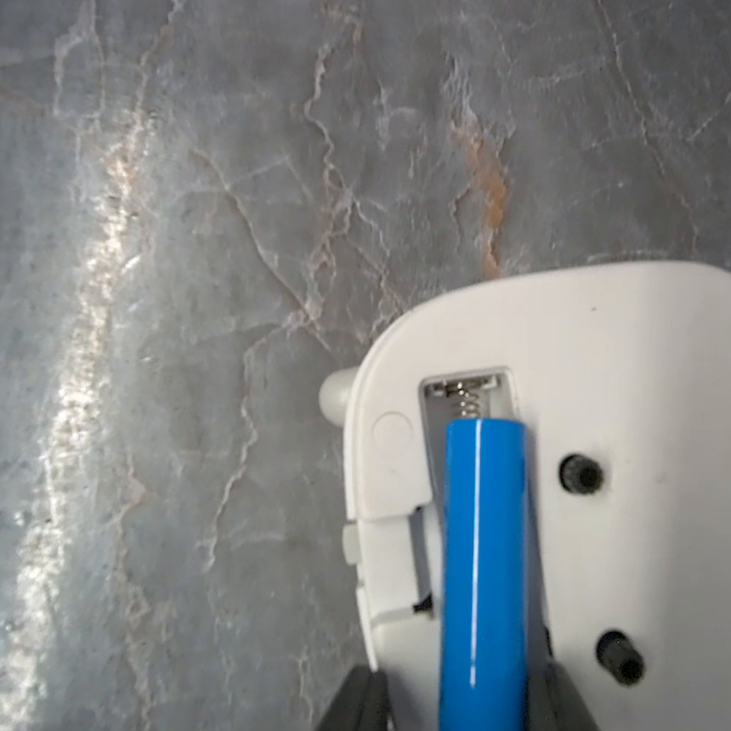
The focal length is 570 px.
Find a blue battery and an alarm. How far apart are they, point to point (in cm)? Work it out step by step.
Blue battery: pixel (483, 588), depth: about 8.3 cm
Alarm: pixel (691, 499), depth: about 9.3 cm
Gap across the image: about 3.6 cm
Depth gap = 9.3 - 8.3 = 1.0 cm
Distance = sqrt(gap across the image^2 + depth gap^2) = sqrt(3.6^2 + 1.0^2) = 3.7 cm
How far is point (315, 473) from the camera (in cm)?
13.5
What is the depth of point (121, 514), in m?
0.129
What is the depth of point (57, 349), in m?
0.131
